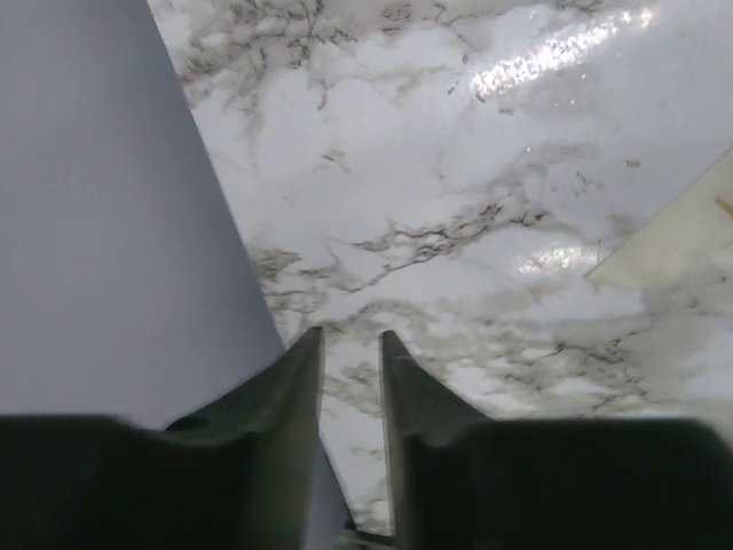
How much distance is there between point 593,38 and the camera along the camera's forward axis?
0.542 feet

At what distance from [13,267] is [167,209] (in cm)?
9.1

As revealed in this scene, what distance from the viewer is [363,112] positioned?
0.219 meters

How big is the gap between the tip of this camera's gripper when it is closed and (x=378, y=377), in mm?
141

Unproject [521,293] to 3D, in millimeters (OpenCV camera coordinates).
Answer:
(74, 7, 218)

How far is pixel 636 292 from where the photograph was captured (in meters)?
0.193

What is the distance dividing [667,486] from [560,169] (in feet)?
0.587

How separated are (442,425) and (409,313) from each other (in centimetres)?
18.2

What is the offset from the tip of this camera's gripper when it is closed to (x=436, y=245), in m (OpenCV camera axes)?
(0.041, -0.036, 0.080)

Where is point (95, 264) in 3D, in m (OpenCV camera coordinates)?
(-0.151, -0.009, 0.245)

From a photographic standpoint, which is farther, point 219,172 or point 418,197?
point 219,172

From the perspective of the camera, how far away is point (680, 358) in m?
0.195

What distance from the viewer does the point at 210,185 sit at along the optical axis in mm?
296

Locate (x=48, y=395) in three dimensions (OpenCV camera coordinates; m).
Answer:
(-0.150, 0.054, 0.207)

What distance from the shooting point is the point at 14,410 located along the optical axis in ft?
0.650

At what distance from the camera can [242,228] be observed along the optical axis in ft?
0.943

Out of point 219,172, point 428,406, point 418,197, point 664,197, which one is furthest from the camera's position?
point 219,172

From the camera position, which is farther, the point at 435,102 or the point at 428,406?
the point at 435,102

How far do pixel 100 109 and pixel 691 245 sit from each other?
0.307 meters

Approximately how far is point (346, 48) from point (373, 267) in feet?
0.364

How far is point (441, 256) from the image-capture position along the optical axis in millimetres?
230

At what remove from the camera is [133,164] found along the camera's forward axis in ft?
0.883

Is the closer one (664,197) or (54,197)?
(664,197)

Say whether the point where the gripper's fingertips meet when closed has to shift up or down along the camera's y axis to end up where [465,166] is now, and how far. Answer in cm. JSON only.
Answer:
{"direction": "up", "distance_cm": 7.1}

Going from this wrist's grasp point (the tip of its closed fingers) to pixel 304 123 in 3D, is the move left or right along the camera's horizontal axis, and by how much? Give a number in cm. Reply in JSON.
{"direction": "left", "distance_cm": 2.8}

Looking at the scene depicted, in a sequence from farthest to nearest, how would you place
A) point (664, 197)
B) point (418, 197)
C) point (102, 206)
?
point (102, 206), point (418, 197), point (664, 197)

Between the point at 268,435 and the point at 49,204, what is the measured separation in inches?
8.66
